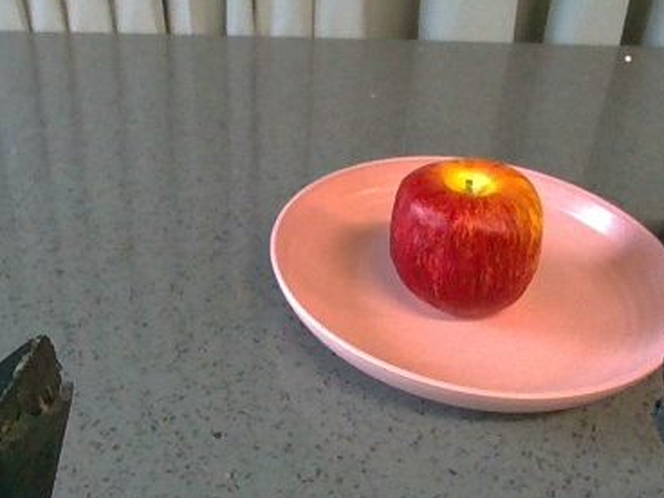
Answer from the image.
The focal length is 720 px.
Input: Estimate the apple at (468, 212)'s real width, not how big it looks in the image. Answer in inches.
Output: 2.5 in
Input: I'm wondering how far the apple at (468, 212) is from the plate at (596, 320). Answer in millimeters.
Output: 93 mm
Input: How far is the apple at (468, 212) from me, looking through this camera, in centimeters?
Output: 30.5 cm
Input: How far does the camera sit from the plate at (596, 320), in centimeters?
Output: 33.9 cm
